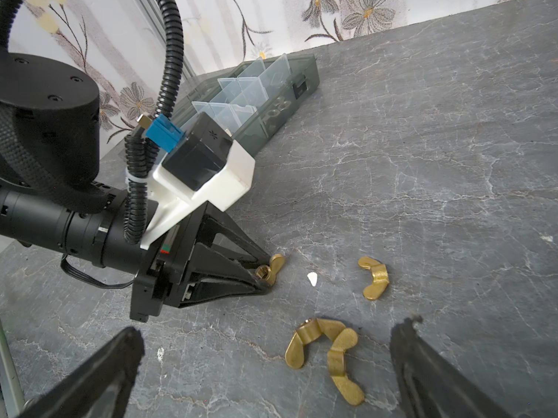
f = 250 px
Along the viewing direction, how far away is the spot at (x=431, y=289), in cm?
Maybe 19.2cm.
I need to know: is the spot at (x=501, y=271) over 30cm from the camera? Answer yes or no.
no
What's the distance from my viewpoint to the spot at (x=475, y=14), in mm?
Looks like 408mm.
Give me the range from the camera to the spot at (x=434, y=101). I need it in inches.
That's 12.3in.
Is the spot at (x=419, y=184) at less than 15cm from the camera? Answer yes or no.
no
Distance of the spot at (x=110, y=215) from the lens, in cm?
17.2cm.
